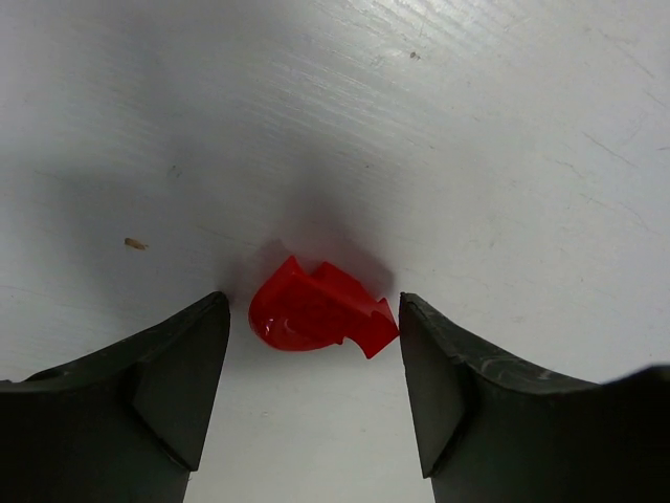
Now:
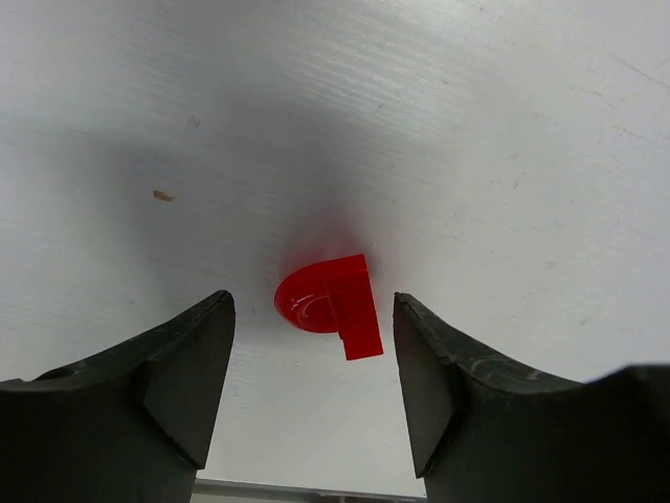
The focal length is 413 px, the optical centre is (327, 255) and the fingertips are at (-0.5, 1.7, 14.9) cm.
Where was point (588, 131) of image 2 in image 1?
[559, 198]
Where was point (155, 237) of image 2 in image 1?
[123, 285]
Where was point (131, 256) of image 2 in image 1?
[94, 304]
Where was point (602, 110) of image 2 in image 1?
[572, 180]
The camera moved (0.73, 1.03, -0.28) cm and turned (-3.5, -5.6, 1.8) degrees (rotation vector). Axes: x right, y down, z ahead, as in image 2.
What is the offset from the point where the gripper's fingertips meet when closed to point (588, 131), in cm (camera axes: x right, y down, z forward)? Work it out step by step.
Match in image 1: (559, 198)
Lens distortion: small
Without the rotation = (559, 198) rotated by (3.5, 5.6, -1.8) degrees = (616, 159)
Disparity in x = 616 - 588 = 28 px
Pixels from centre = 616 - 327 = 289 px
Depth = (focal length * move right - pixels from centre * move ahead) / disparity = (413 * 0.73 - 289 * (-0.28)) / 28 = (301.49 - (-80.92)) / 28 = 382.41 / 28 = 13.7 cm
Right of the camera ≈ 8.9 cm
Down from the camera ≈ -4.1 cm
Offset = (right, down, depth) - fingertips = (8.9, -4.1, 13.7) - (-0.5, 1.7, 14.9) = (9.4, -5.8, -1.2) cm
Between the fingers? no
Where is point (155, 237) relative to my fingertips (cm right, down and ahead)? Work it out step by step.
Match in image 1: (123, 285)
Lens distortion: small
Without the rotation = (123, 285) rotated by (3.5, 5.6, -1.8) degrees = (172, 264)
Disparity in y = 264 - 237 = 27 px
Pixels from centre = 264 - 255 = 9 px
Depth = (focal length * move down - pixels from centre * move ahead) / disparity = (413 * 1.03 - 9 * (-0.28)) / 27 = (425.39 - (-2.52)) / 27 = 427.91 / 27 = 15.8 cm
Right of the camera = (x - centre x) * depth / focal length = (155 - 327) * 15.8 / 413 = -6.6 cm
Down from the camera = (y - centre y) * depth / focal length = (237 - 255) * 15.8 / 413 = -0.7 cm
Offset = (right, down, depth) - fingertips = (-6.6, -0.7, 15.8) - (-0.5, 1.7, 14.9) = (-6.1, -2.4, 0.9) cm
Between the fingers? no
